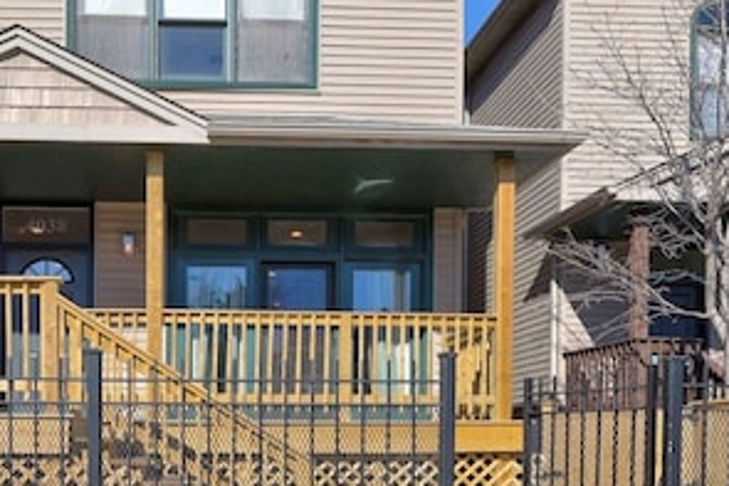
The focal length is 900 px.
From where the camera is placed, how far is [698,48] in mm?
12159

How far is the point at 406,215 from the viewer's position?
38.4ft

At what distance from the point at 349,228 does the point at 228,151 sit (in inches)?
116

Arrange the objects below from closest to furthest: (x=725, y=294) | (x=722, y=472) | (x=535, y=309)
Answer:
(x=722, y=472)
(x=725, y=294)
(x=535, y=309)

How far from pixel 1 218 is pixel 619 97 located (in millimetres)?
7920

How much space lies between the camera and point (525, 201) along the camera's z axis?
13136 mm

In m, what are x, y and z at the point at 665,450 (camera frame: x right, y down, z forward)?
(1.64, 1.15, 5.44)

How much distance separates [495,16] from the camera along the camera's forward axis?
1374 centimetres

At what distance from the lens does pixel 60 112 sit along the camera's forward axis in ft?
26.2

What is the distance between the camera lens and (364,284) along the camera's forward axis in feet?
38.0

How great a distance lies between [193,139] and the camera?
8.33m

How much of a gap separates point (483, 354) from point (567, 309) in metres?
3.08

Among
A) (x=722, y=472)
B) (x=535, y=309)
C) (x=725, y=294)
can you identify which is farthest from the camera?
(x=535, y=309)

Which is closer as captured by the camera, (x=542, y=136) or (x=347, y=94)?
(x=542, y=136)

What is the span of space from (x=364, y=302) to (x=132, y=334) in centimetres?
324

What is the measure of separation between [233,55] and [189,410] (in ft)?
14.9

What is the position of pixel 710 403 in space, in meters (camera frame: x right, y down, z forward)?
(2.80, 1.33, 8.16)

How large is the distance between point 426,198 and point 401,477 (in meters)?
3.56

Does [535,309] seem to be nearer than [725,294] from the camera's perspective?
No

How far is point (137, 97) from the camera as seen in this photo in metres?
8.13

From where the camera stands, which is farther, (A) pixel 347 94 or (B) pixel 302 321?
(A) pixel 347 94

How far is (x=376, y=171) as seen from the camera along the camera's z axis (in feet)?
32.5

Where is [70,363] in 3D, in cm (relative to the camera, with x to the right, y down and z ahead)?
(-253, 105, 745)
